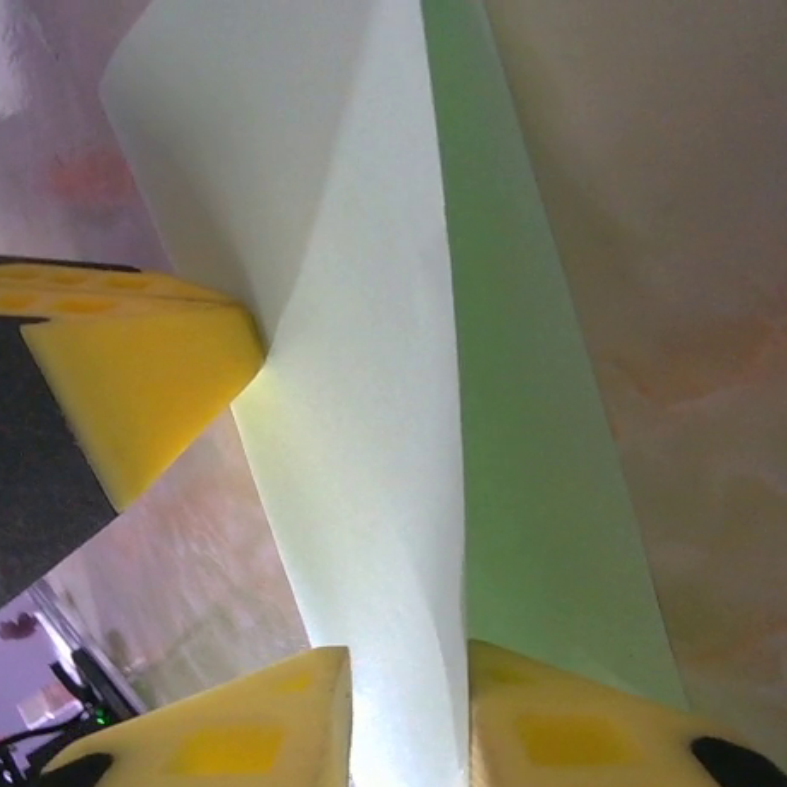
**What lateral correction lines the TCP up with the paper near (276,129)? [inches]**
Just about 0.8 inches to the left.

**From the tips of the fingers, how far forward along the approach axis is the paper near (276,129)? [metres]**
Close to 0.046 metres.

